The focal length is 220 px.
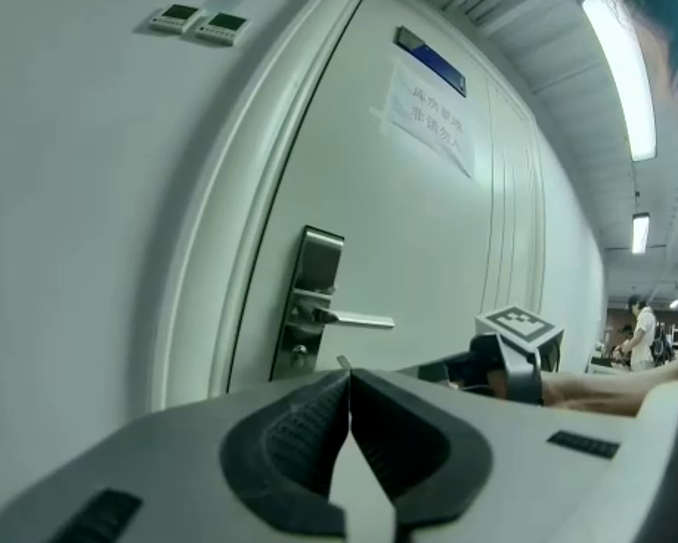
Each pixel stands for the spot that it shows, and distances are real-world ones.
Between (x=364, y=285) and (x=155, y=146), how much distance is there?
0.418m

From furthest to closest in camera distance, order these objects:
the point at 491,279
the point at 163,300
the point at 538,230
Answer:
the point at 538,230, the point at 491,279, the point at 163,300

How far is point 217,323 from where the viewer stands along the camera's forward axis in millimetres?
303

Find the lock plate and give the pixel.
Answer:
(310, 303)

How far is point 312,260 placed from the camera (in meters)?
0.354

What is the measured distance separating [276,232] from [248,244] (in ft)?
0.155

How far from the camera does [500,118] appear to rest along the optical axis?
0.657 meters

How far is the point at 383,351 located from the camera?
0.422 metres

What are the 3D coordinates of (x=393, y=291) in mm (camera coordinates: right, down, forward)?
(108, 40, 431)

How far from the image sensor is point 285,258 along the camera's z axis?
1.137 feet

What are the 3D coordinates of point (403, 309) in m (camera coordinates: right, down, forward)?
(0.132, 0.078, 0.442)

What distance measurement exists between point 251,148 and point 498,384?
1.379 feet

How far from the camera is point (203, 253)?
0.283 m

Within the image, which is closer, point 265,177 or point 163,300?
point 163,300

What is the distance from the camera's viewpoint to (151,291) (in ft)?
0.841

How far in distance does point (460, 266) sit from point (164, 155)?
0.642 meters

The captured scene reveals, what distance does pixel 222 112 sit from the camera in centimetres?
28.9

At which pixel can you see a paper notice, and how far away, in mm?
(430, 111), 483 mm
